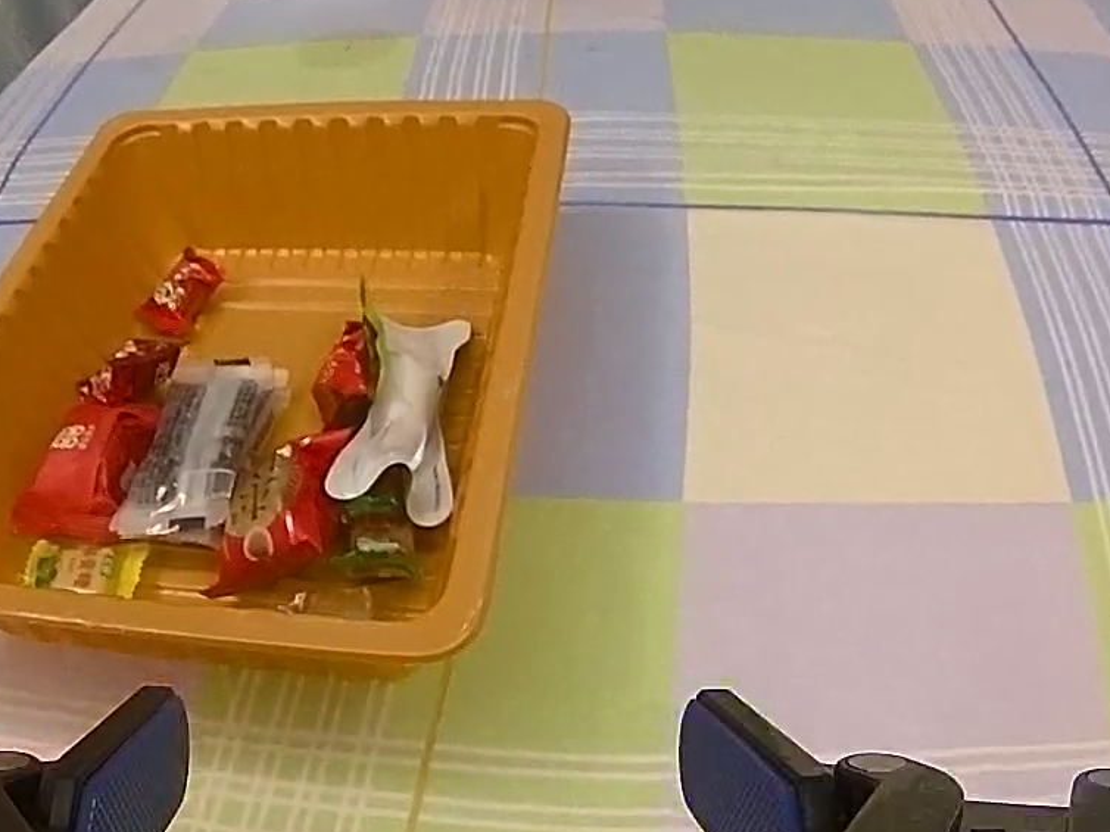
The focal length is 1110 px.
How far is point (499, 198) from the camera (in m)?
0.466
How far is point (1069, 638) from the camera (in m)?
0.319
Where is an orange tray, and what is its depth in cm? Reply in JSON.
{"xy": [433, 208], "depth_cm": 47.8}
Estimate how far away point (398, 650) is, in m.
0.278
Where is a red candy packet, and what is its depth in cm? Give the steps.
Position in the image: (97, 446)
Endpoints: (56, 539), (111, 405)
Size in pixels = √((111 − 56)² + (539 − 405)²) = 145 px
Real size ≈ 5.5 cm
Depth = focal length × real size ÷ size in pixels = 1110 × 5.5 ÷ 145 = 42.1 cm
